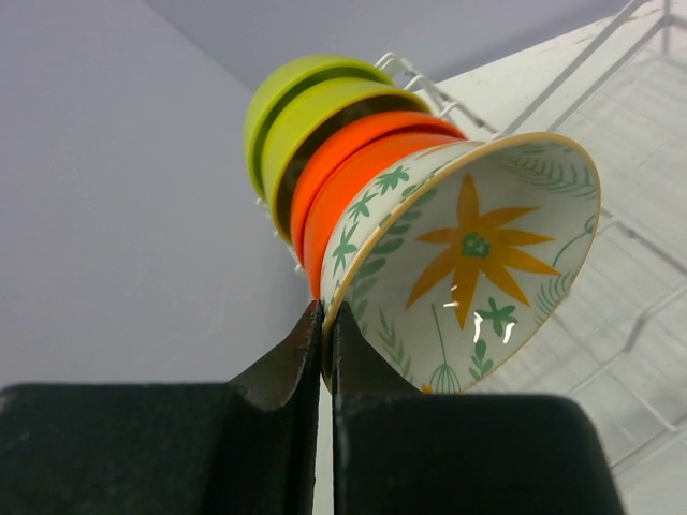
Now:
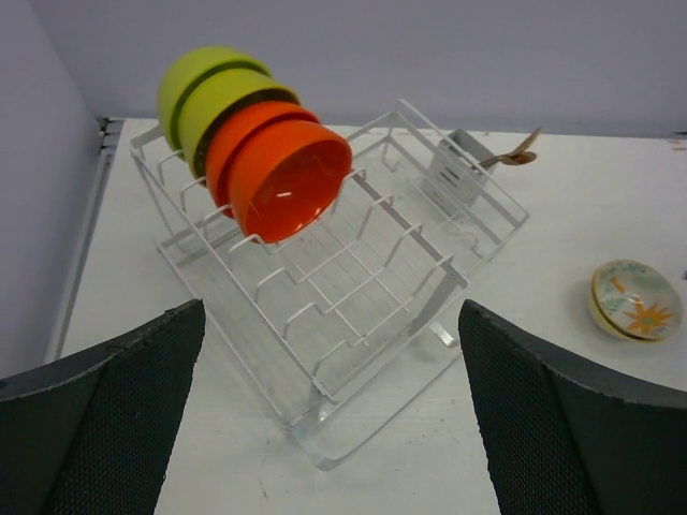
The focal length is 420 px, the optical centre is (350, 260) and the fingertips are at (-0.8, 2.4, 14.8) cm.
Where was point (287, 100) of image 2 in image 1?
[385, 109]
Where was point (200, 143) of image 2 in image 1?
[280, 217]
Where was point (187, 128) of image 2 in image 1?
[268, 197]
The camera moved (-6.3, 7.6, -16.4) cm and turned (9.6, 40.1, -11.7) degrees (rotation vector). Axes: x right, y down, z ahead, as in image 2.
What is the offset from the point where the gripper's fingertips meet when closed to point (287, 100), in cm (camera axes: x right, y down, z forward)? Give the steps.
Match in image 1: (385, 109)
Lens distortion: small
Without the rotation = (385, 109) rotated by (-9.6, -40.1, 11.7) degrees = (92, 144)
Disparity in x = 92 - 287 = -195 px
Pixels from centre = 92 - 350 = -258 px
Depth = (focal length * move right - pixels from centre * move ahead) / disparity = (420 * (-6.3) - (-258) * (-16.4)) / (-195) = (-2646 - 4231.2) / (-195) = -6877.2 / (-195) = 35.3 cm
Right of the camera: about -5.4 cm
Down from the camera: about -13.6 cm
From the fingertips = (right, down, depth) - fingertips = (-5.4, -13.6, 35.3) - (-0.8, 2.4, 14.8) = (-4.6, -16.0, 20.5) cm
If I closed now, would that point be between the fingertips? no
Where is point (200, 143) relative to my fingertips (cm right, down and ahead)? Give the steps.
Match in image 1: (280, 217)
Lens distortion: small
Without the rotation = (280, 217) rotated by (-9.6, -40.1, 11.7) degrees = (-127, 226)
Disparity in x = -127 - 200 = -327 px
Pixels from centre = -127 - 350 = -477 px
Depth = (focal length * move right - pixels from centre * move ahead) / disparity = (420 * (-6.3) - (-477) * (-16.4)) / (-327) = (-2646 - 7822.8) / (-327) = -10468.8 / (-327) = 32.0 cm
Right of the camera: about -11.6 cm
Down from the camera: about -9.1 cm
From the fingertips = (right, down, depth) - fingertips = (-11.6, -9.1, 32.0) - (-0.8, 2.4, 14.8) = (-10.8, -11.5, 17.2) cm
If I closed now, would that point be between the fingertips? no
